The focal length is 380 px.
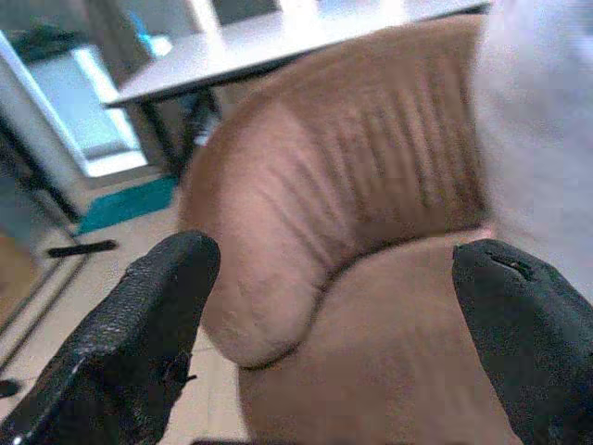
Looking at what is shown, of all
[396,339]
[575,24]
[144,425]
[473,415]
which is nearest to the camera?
[144,425]

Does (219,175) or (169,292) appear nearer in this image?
(169,292)

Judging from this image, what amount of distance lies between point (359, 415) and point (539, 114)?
40.7cm

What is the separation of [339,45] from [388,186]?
0.27 metres

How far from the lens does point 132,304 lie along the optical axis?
2.57 inches

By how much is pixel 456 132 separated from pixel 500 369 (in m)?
0.63

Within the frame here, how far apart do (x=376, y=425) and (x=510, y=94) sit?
40.7 centimetres

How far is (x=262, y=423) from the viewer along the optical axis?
542mm

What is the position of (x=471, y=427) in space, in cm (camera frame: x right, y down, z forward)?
(20.1, 24.2, 44.4)

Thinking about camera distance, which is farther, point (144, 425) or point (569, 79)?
point (569, 79)

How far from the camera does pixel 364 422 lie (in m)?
0.48

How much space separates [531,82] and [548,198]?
0.322 ft

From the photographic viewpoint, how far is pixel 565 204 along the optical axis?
0.985 feet

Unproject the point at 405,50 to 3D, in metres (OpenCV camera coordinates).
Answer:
(0.179, -0.295, 0.642)

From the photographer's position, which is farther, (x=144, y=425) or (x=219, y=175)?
(x=219, y=175)

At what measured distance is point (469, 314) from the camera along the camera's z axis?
0.315 ft

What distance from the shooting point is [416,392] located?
0.49 m

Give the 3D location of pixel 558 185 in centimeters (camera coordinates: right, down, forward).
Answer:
(20.3, -2.9, 29.6)

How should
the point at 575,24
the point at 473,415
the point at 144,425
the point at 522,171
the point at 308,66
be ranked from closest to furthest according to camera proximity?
1. the point at 144,425
2. the point at 575,24
3. the point at 522,171
4. the point at 473,415
5. the point at 308,66

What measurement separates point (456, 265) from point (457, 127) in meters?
0.60

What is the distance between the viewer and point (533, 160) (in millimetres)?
301

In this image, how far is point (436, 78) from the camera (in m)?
0.63

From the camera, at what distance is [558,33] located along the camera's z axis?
24.2cm
